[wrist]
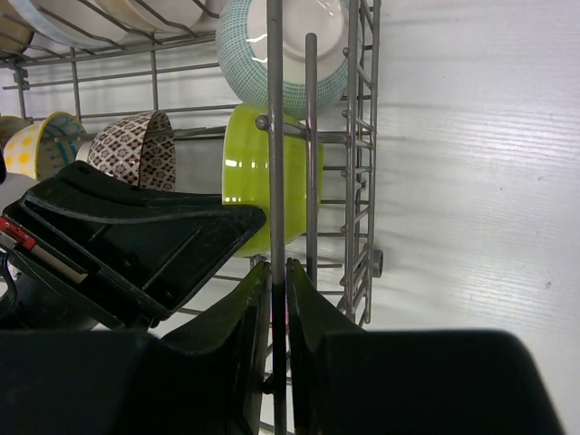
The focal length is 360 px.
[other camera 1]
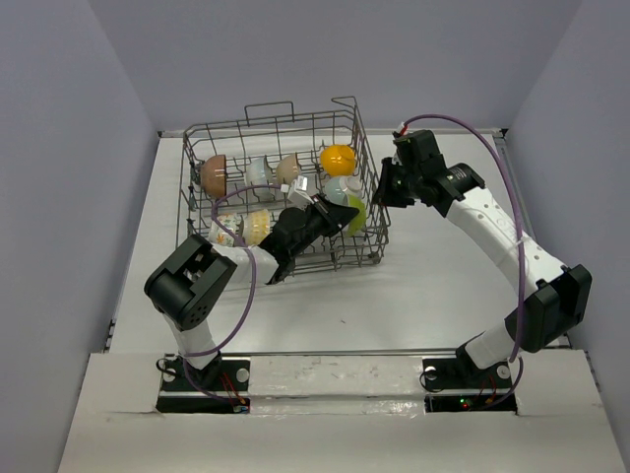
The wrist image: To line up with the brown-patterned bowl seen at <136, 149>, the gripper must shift left.
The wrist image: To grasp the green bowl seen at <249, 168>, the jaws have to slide left.
